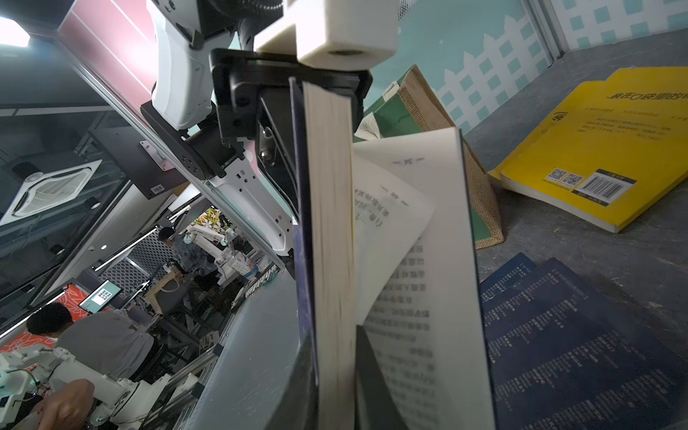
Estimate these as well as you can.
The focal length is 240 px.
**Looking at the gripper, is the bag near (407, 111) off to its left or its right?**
right

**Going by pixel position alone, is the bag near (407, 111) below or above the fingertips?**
above

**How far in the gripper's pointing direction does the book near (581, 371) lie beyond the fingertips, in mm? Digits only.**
45

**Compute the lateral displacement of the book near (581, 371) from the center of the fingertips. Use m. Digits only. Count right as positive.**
+0.176

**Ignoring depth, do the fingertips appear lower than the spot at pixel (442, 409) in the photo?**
no

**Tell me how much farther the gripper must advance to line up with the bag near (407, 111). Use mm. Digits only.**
255

